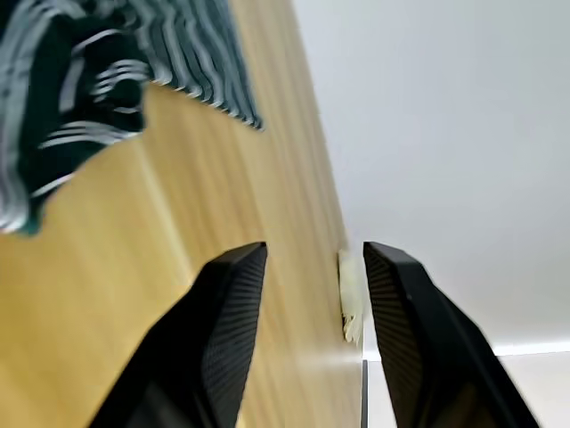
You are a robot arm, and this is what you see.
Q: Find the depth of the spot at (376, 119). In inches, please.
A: 25.7
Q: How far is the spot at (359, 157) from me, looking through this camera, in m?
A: 0.690
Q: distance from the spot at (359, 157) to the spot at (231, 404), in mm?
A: 691
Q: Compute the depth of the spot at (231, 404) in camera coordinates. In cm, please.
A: 6.7
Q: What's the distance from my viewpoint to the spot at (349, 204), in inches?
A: 28.8
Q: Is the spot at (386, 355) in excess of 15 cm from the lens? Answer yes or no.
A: No.
